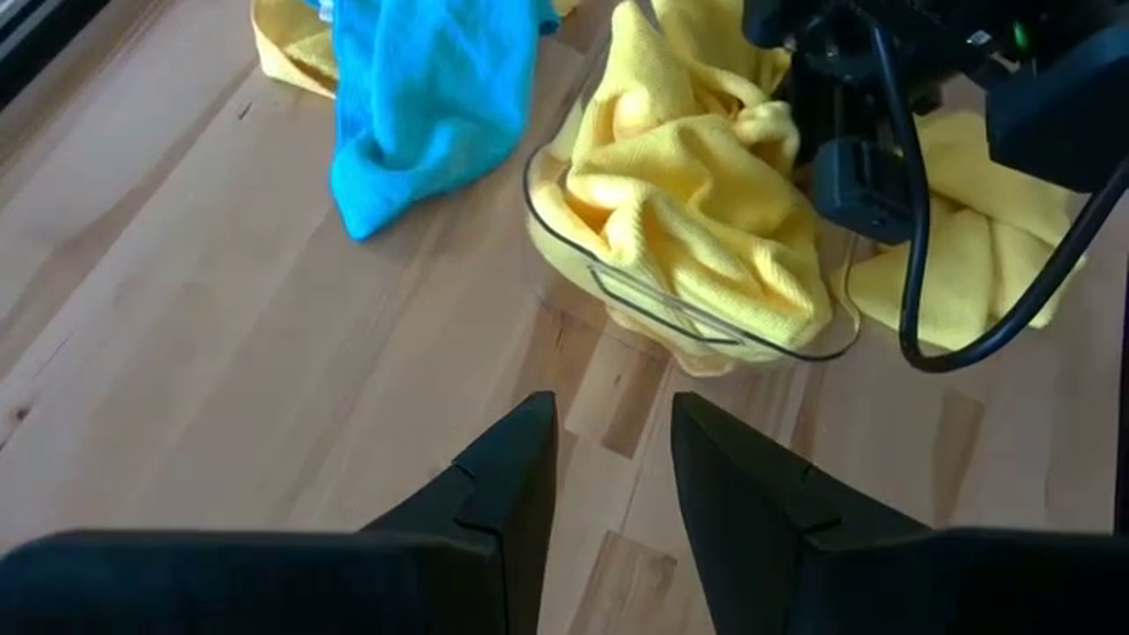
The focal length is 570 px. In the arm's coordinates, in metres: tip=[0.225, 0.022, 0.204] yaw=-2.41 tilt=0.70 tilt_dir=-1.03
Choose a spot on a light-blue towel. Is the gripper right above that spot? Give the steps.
Light-blue towel: pixel (436, 55)
Where the gripper would land: (525, 488)
Gap right in the picture ≈ -0.064 m
Gap up in the picture ≈ 0.244 m
Picture right, in the arm's axes = (cos(yaw), sin(yaw)) = (cos(-2.41), sin(-2.41)) = (-0.744, -0.668)
Picture up, in the arm's axes = (-sin(yaw), cos(yaw)) = (0.668, -0.744)
Move = gap right × picture right + gap up × picture up = -0.064 × (-0.744, -0.668) + 0.244 × (0.668, -0.744) = (0.211, -0.139) m
Target = tip + move = (0.225, 0.022) + (0.211, -0.139) = (0.436, -0.117) m
Distance to move = √(0.211² + (-0.139)²) = 0.253 m
Lined up (within 0.02 m)? 0.253 ≥ 0.02, so no
